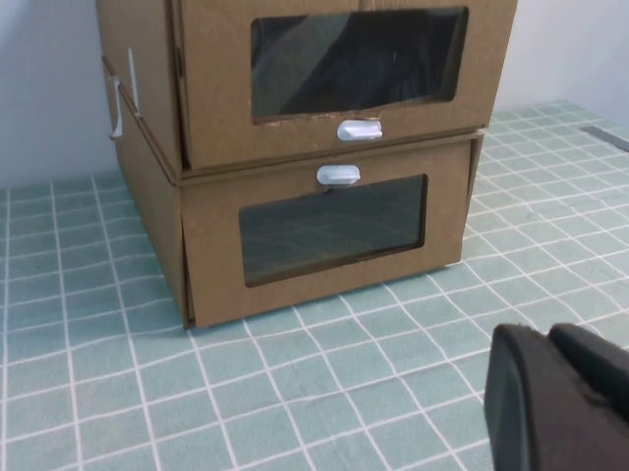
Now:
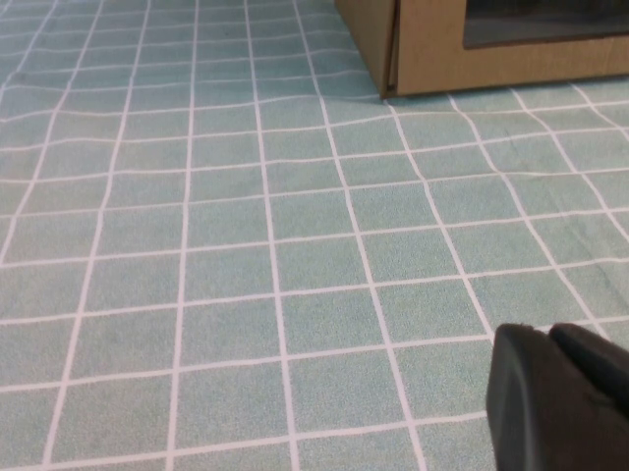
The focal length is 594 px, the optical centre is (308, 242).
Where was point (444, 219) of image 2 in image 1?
[239, 460]
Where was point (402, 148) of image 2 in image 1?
[203, 384]
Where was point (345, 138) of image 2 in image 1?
[152, 381]
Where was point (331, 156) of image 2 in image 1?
[140, 403]
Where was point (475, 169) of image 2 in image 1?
[264, 399]
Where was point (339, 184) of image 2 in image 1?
[147, 438]
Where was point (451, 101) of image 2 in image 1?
[244, 325]
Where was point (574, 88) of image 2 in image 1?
[341, 299]
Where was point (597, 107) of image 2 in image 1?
[358, 317]
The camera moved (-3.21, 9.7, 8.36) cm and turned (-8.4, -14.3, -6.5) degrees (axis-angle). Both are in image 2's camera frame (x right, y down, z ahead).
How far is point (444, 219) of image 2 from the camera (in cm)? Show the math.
Same point in image 1: (239, 460)
Lens distortion: small
Without the rotation = (239, 460) rotated by (8.4, 14.3, 6.5) degrees = (369, 365)
Disparity in y = 365 - 219 = 146 px
Pixels from centre = 365 - 242 = 123 px
Depth = (focal length * move down - pixels from centre * move ahead) / disparity = (594 * 9.7 - 123 * 8.36) / 146 = (5761.8 - 1028.28) / 146 = 4733.52 / 146 = 32.4 cm
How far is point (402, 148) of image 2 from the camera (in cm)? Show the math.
Same point in image 1: (203, 384)
Lens distortion: small
Without the rotation = (203, 384) rotated by (8.4, 14.3, 6.5) degrees = (343, 289)
Disparity in y = 289 - 148 = 141 px
Pixels from centre = 289 - 242 = 47 px
Depth = (focal length * move down - pixels from centre * move ahead) / disparity = (594 * 9.7 - 47 * 8.36) / 141 = (5761.8 - 392.92) / 141 = 5368.88 / 141 = 38.1 cm
